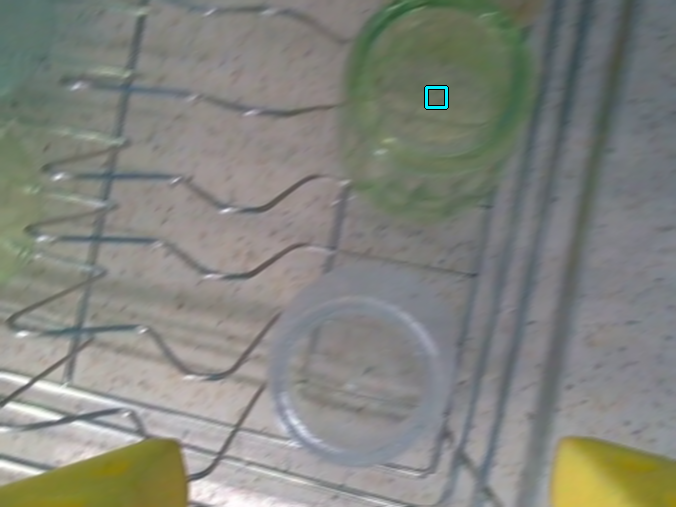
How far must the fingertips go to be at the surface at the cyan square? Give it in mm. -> 108mm
